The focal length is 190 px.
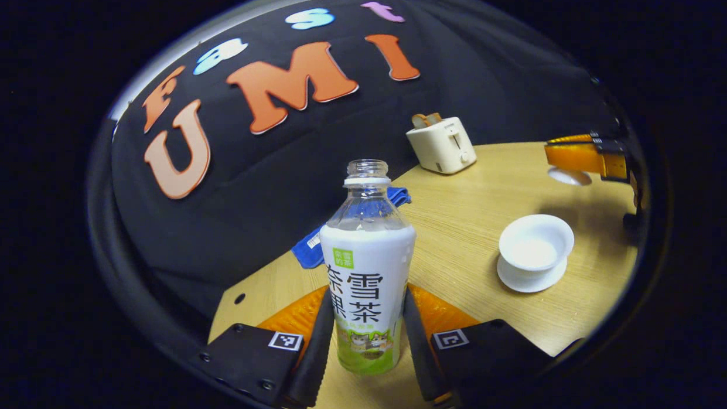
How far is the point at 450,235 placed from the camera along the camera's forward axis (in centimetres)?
30.2

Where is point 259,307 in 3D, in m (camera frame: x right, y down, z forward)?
(-0.262, 0.290, 0.348)

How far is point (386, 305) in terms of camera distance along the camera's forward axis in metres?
0.100

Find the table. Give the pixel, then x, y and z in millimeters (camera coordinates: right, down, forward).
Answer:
(477,198), at (247, -16, 354)

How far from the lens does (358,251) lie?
9.3cm

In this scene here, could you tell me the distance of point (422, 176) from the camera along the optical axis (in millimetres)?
620

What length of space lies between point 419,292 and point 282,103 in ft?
2.044

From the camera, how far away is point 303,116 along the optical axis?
501 millimetres

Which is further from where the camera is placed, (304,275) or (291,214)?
(291,214)

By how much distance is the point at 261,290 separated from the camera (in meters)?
0.419

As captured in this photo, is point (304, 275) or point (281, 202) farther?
point (281, 202)

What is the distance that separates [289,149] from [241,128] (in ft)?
0.581

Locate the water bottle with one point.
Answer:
(368, 268)

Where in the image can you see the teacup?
[534,246]

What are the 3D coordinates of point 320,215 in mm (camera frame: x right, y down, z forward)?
(-143, 40, 606)

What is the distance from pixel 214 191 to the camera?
438 mm

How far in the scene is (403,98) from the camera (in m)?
0.639

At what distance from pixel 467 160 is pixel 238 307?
0.853 metres

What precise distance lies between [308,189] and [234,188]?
0.238m

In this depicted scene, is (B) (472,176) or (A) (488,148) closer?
(B) (472,176)
